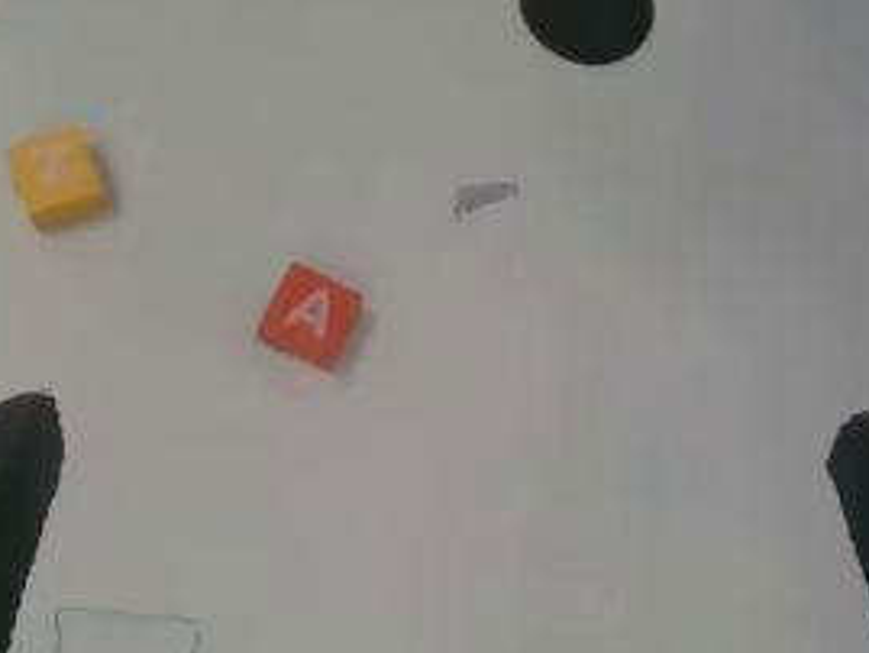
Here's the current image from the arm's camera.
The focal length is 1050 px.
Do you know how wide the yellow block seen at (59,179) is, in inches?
1.1
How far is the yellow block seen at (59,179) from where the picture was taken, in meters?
0.391
